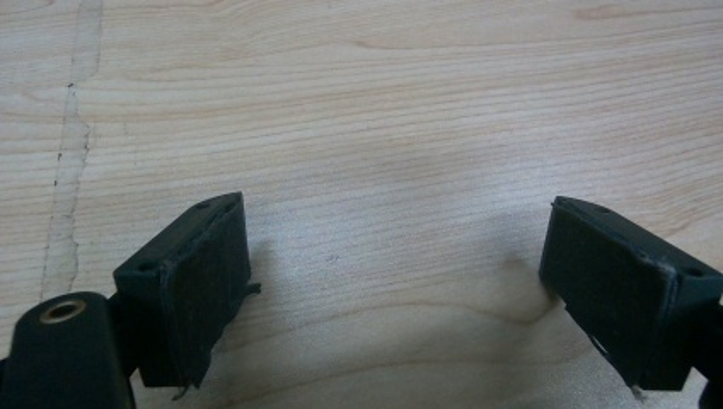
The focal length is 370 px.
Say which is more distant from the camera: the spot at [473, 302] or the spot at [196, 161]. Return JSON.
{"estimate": "spot at [196, 161]"}
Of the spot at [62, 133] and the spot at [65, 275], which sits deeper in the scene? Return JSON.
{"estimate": "spot at [62, 133]"}
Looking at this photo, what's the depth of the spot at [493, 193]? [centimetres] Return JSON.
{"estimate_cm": 13.0}
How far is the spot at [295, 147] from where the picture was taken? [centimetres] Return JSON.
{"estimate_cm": 13.9}
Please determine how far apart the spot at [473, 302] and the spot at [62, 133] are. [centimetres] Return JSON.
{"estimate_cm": 16.2}
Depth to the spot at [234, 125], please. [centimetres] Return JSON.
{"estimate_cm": 14.3}
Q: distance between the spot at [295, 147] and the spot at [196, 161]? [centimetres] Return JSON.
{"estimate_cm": 3.7}
